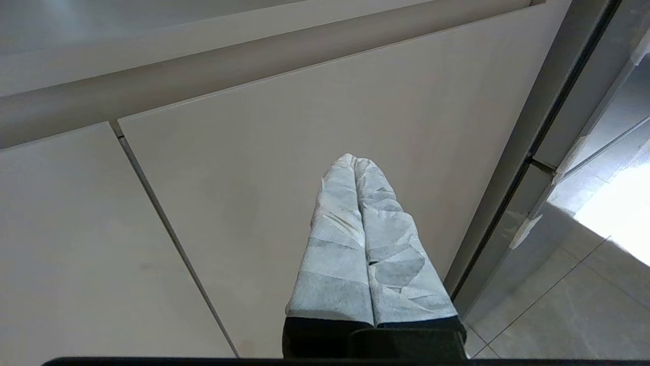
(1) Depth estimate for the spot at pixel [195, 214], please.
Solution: 0.252 m.
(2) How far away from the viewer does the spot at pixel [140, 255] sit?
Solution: 0.243 m.
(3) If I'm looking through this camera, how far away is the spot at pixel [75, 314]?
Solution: 0.239 m.
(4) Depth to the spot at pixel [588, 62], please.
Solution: 0.457 m.
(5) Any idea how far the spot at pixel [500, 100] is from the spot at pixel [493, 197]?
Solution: 0.259 m.
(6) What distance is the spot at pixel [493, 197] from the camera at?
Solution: 0.655 m.
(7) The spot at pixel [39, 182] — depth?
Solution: 0.176 m.
